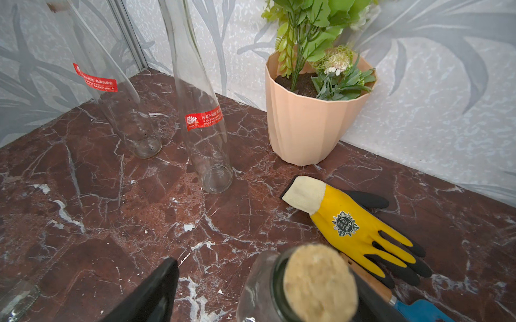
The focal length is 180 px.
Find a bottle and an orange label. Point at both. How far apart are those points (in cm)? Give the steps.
Bottle: pixel (111, 90), depth: about 31.7 cm
Orange label: pixel (207, 119), depth: about 25.3 cm
Difference in the image plane: about 19.3 cm
Depth difference = 31.7 - 25.3 = 6.4 cm
Straight-line distance = sqrt(difference in the image plane^2 + depth difference^2) = sqrt(19.3^2 + 6.4^2) = 20.3 cm
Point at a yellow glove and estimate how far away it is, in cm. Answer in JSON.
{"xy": [352, 229], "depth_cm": 32.5}
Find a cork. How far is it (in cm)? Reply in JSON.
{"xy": [319, 286], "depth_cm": 5.7}
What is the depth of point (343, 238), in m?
0.32
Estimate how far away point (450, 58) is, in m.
0.31
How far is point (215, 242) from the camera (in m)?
0.33
